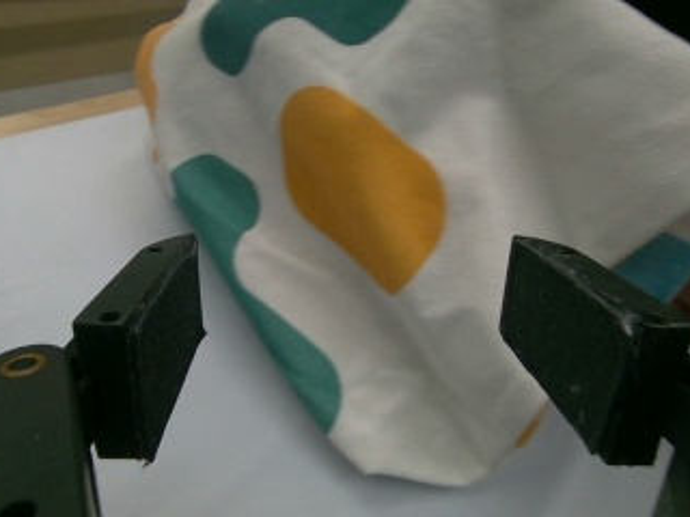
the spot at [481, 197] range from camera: 19 cm.
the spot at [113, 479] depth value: 18 cm.
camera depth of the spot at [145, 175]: 36 cm.
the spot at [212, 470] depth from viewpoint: 19 cm.
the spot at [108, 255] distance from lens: 28 cm.
